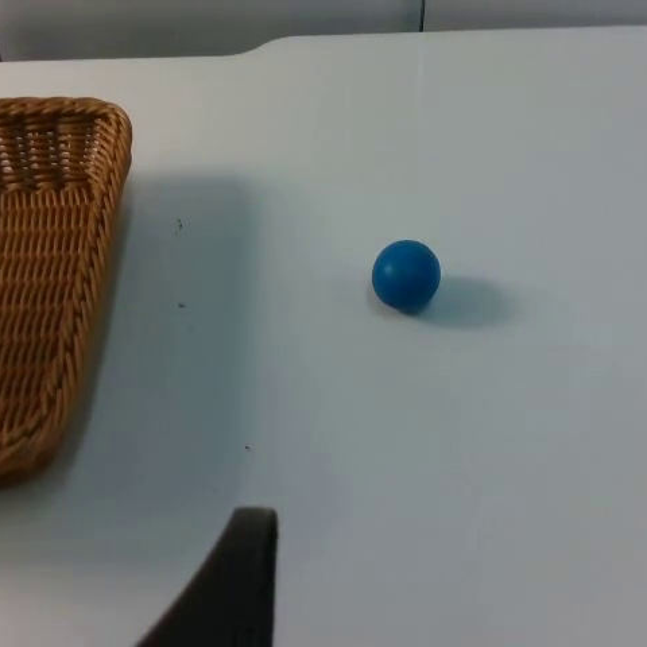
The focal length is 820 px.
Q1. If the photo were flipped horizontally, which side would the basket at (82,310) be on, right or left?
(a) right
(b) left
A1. a

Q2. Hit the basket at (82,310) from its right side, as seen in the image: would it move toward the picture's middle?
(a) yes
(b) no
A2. b

